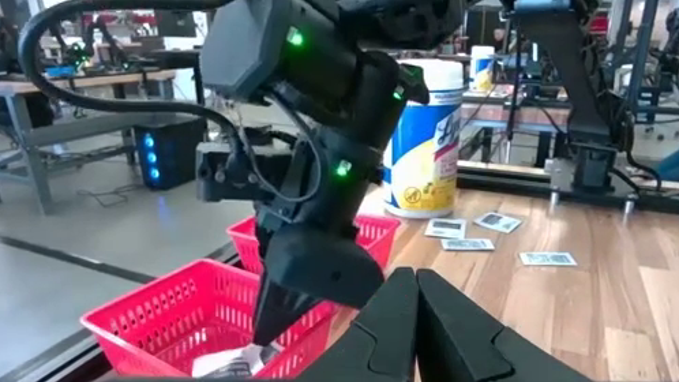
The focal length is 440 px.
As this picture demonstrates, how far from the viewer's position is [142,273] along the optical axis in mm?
2285

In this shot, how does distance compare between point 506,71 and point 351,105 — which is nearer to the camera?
point 351,105

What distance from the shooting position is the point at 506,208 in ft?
2.16

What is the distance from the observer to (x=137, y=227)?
2855 millimetres

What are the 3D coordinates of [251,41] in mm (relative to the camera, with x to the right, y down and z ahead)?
(-41, -71, 221)

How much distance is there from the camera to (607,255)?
49.7 centimetres

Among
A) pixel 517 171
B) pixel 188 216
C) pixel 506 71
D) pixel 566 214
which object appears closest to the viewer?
pixel 566 214

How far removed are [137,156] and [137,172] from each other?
37.8cm

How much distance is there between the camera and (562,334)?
365 millimetres

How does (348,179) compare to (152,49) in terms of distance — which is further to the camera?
(152,49)

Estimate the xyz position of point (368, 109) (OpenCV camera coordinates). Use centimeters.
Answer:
(1.7, -4.6, 25.4)

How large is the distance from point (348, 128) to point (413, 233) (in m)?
0.35

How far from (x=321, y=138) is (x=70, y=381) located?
0.27 metres

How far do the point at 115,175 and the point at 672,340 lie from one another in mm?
4168

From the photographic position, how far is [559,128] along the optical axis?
1.49 meters

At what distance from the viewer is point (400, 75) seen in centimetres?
26.8

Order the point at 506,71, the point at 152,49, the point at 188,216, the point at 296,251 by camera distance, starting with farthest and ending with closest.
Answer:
the point at 152,49, the point at 188,216, the point at 506,71, the point at 296,251

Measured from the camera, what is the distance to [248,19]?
0.742 feet

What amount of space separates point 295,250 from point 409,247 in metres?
0.34

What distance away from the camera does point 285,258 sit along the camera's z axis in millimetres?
230

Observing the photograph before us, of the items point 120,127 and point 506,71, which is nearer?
point 506,71

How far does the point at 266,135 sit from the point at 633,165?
650 mm

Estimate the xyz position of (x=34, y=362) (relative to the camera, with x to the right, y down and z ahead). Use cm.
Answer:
(-113.9, 64.4, 171.8)
